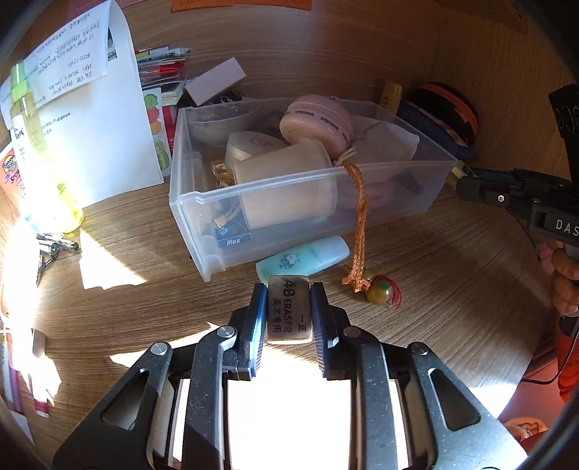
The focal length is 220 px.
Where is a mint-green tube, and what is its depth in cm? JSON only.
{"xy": [304, 257], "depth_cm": 15.7}
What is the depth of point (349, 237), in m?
0.189
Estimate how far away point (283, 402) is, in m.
0.103
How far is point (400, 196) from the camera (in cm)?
17.5
